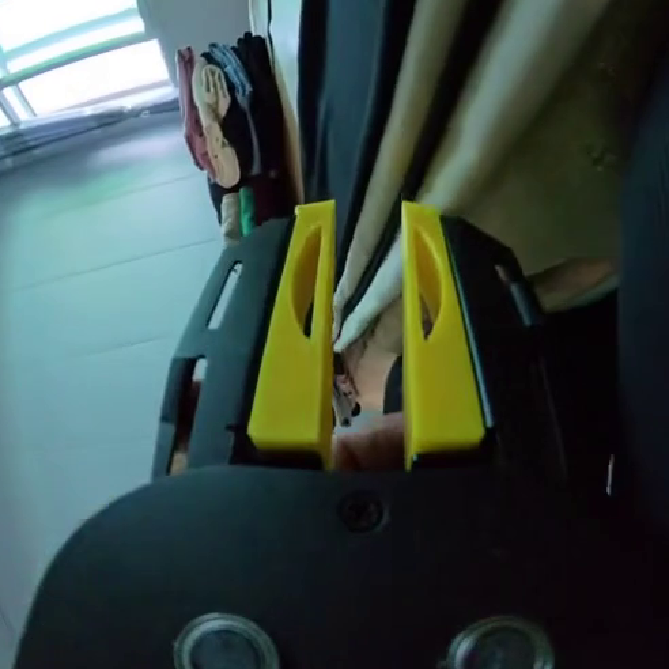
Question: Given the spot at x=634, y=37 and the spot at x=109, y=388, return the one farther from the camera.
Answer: The spot at x=109, y=388

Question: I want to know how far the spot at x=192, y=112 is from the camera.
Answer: 3.5 feet

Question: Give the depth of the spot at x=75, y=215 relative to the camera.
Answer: 9.2 feet

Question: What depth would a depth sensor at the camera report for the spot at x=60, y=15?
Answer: 5.8 feet

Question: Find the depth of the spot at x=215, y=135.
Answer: 3.6 feet

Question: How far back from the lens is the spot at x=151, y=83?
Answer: 9.0 feet

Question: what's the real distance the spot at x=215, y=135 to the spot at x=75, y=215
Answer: 8.4 feet

